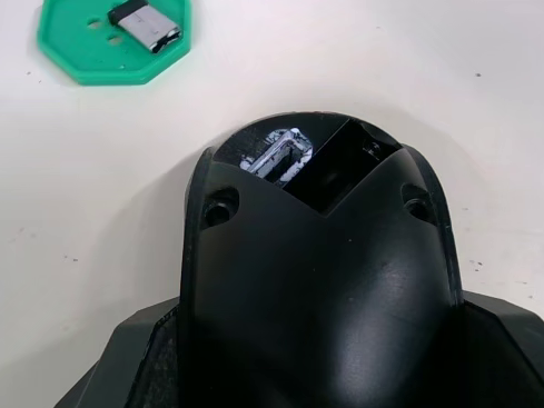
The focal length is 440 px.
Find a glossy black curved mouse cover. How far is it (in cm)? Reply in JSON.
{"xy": [322, 298], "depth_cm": 8.2}
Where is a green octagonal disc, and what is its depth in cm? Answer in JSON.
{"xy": [94, 50], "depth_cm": 13.2}
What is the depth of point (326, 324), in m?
0.080
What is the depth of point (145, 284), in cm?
10.8
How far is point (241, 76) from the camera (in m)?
0.134
